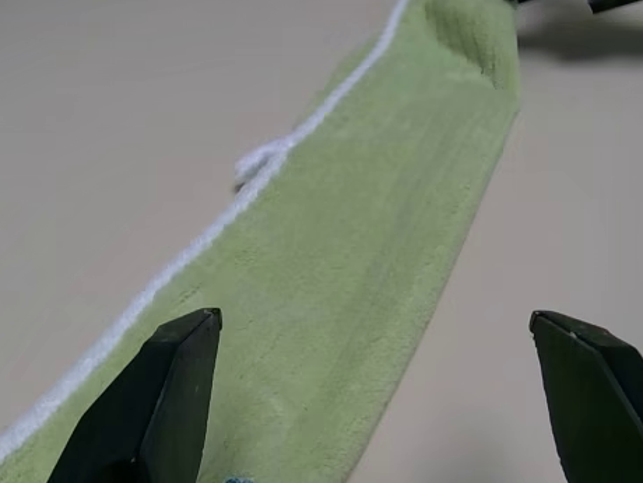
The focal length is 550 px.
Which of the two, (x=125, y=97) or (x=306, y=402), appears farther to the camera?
(x=125, y=97)

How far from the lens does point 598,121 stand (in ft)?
1.027

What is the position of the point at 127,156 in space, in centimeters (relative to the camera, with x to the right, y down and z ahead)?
(-12.2, -5.3, 35.0)

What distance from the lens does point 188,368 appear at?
0.328 feet

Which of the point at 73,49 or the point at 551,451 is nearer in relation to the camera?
the point at 551,451

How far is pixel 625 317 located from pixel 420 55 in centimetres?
24.1

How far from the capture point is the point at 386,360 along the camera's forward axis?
0.674 ft

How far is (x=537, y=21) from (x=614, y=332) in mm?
295

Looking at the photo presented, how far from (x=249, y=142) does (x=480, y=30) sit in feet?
0.572

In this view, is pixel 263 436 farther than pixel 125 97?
No

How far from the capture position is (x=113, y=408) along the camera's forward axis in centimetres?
8.4

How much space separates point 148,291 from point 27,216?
0.117 m

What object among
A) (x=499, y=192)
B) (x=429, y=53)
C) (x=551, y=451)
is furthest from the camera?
(x=429, y=53)

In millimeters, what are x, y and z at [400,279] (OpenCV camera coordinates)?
(33, 17, 235)

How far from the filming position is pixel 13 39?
55.1cm

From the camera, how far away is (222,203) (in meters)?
0.298

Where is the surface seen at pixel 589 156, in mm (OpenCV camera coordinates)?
(139, -44, 289)

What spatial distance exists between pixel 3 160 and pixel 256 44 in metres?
0.209

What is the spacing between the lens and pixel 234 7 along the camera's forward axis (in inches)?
20.78

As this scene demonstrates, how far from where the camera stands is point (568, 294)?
224 millimetres

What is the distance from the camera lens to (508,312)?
0.220 metres

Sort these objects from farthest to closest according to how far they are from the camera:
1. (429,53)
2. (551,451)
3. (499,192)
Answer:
1. (429,53)
2. (499,192)
3. (551,451)

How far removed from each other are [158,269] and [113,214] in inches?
2.34
